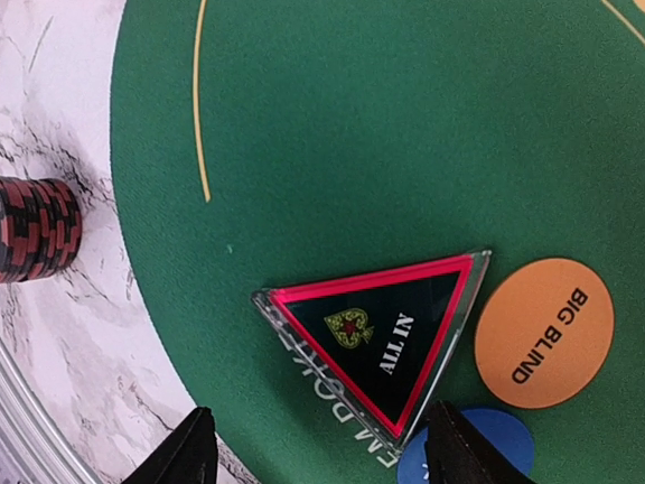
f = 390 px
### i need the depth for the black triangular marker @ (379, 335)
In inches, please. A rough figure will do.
4

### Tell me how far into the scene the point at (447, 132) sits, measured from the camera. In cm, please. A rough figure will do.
11

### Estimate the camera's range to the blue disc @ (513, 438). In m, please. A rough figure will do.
0.11

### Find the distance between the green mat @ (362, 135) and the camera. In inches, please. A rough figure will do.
4

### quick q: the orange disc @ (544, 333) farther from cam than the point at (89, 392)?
no

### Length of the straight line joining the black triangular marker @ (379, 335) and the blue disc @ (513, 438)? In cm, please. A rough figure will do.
6

